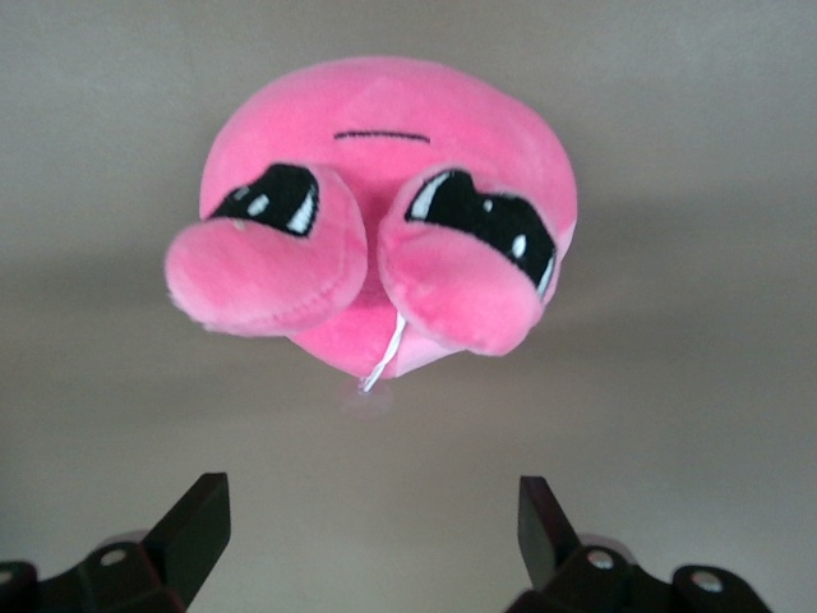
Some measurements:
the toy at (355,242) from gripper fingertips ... 82 mm
